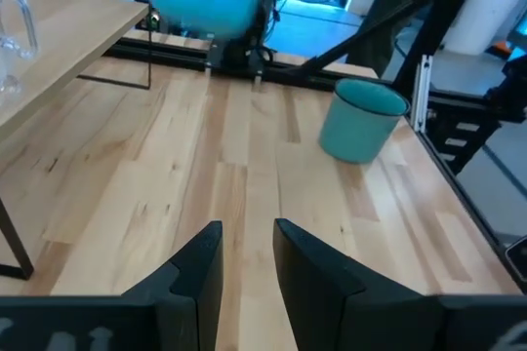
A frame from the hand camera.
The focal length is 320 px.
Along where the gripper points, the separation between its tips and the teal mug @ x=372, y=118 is 34.4 cm.
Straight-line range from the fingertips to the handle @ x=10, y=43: 23.1 cm.
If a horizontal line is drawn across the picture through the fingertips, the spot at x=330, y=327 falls below it.
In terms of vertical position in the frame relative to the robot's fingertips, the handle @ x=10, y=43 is further up.
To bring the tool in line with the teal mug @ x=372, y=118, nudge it right.
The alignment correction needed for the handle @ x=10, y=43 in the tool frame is 16.1 cm left and 7.0 cm up.
